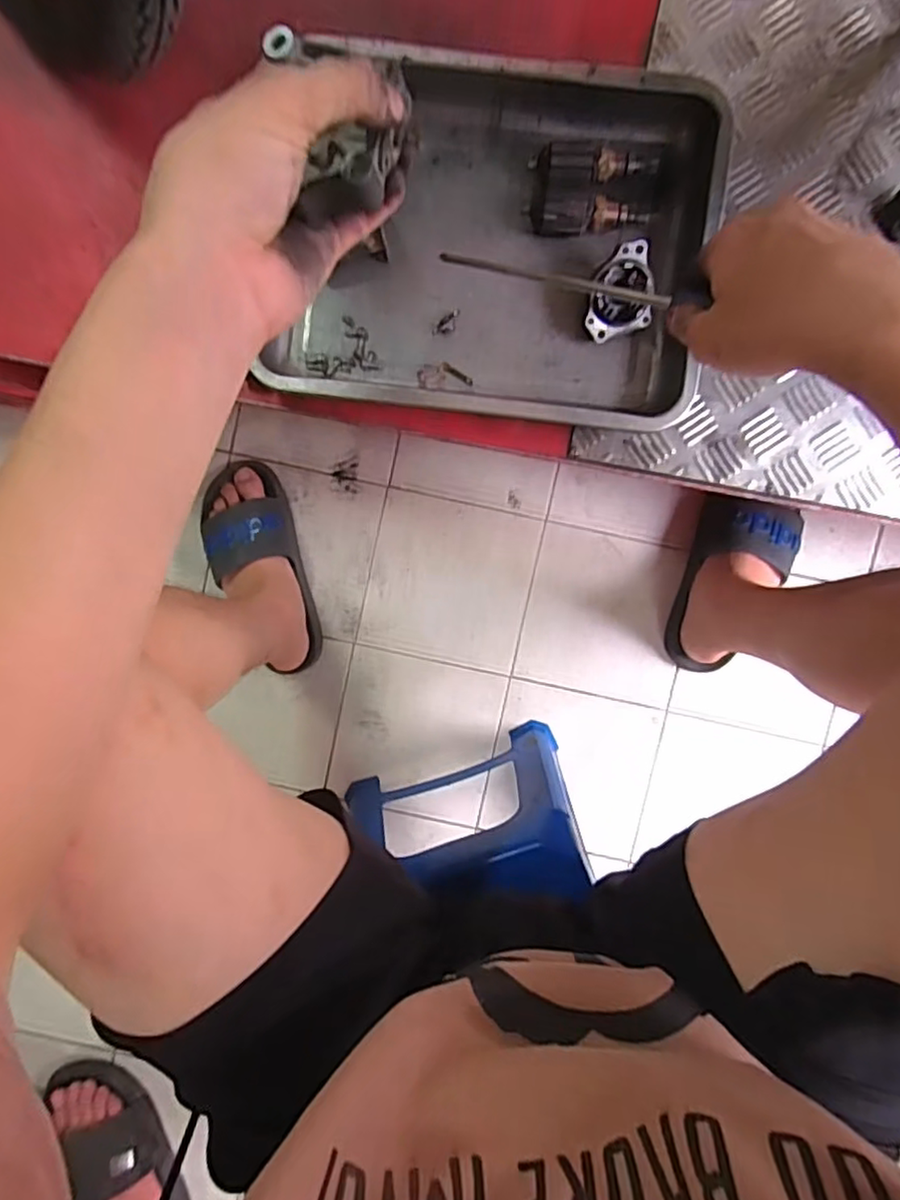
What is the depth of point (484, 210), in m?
0.521
